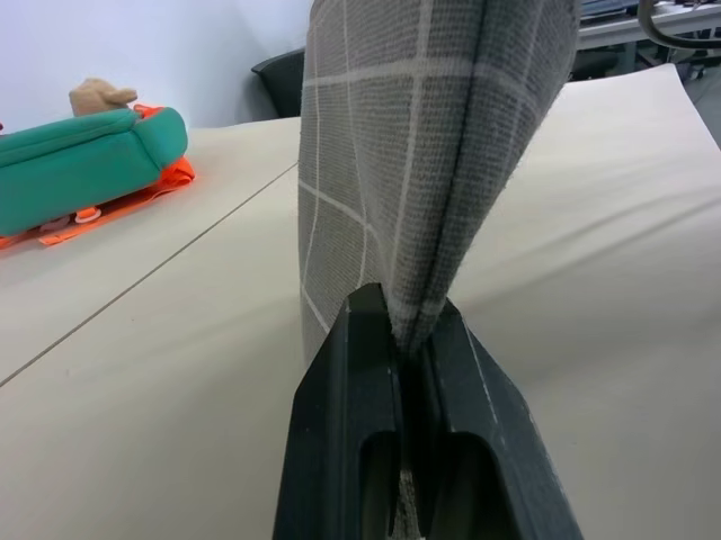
Find the depth of the pouch at x=92, y=164.
Answer:
46.4 cm.
Find the depth of the point at x=428, y=56.
Answer:
6.3 cm.
Find the depth of the point at x=108, y=213.
Answer:
50.0 cm.
Find the depth of the point at x=113, y=129.
Answer:
46.3 cm.
